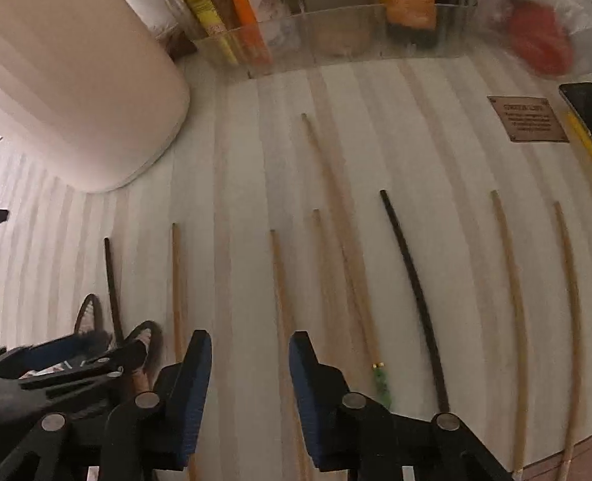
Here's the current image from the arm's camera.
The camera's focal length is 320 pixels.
Query: Check if the spot at pixel (400, 348) is closer to camera than the spot at pixel (196, 142).
Result: Yes.
Query: How far away does the spot at pixel (256, 57) sit from the point where this was shot? No need to be exact. Don't use digits.
Result: Twenty-six centimetres.
Query: need distance the spot at pixel (140, 271) to the spot at pixel (80, 46)
No need to be exact. Don't use digits.
Result: Eighteen centimetres.
